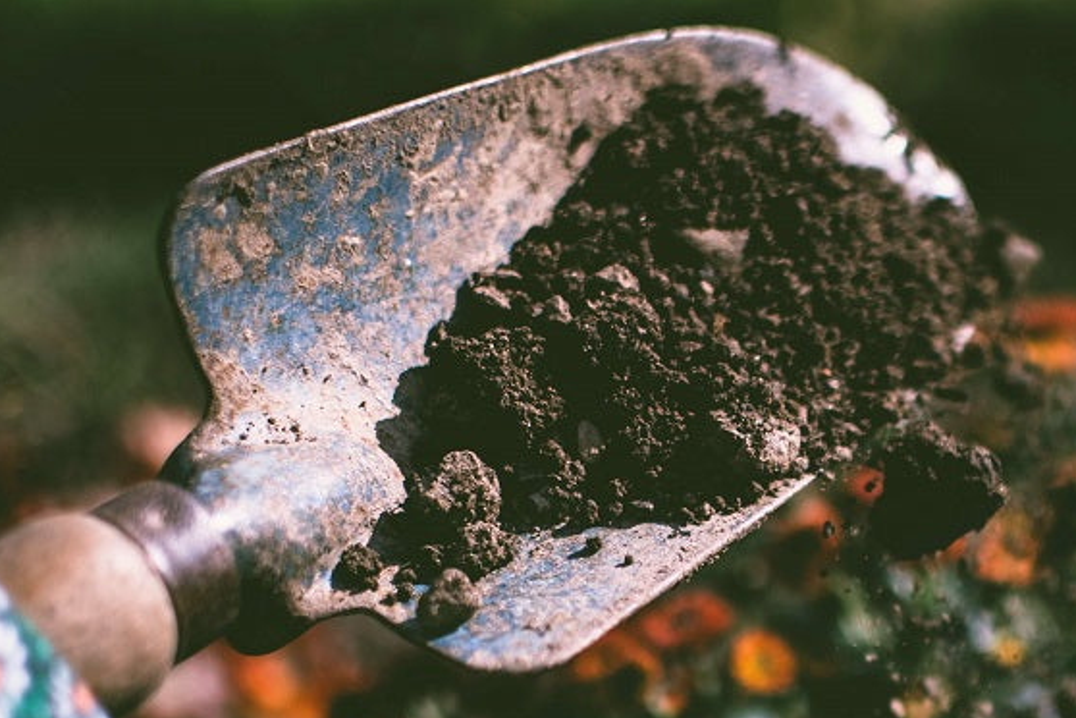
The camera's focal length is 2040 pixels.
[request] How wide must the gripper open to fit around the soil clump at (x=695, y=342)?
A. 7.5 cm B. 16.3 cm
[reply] A.
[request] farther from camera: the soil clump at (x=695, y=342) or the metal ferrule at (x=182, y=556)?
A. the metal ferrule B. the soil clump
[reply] B.
